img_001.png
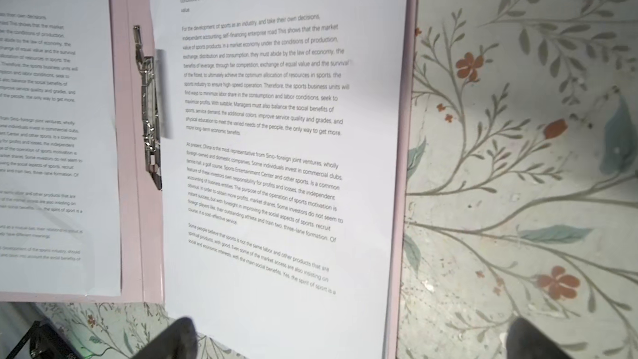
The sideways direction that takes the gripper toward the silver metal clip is left.
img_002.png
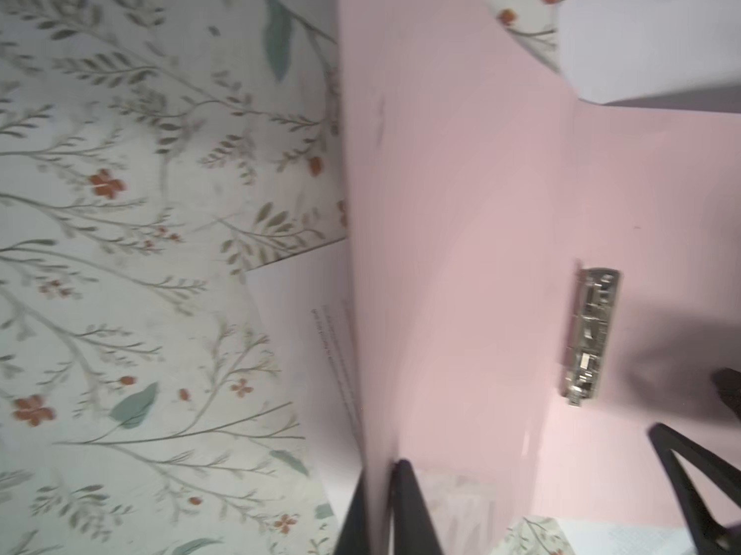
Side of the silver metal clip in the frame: right.
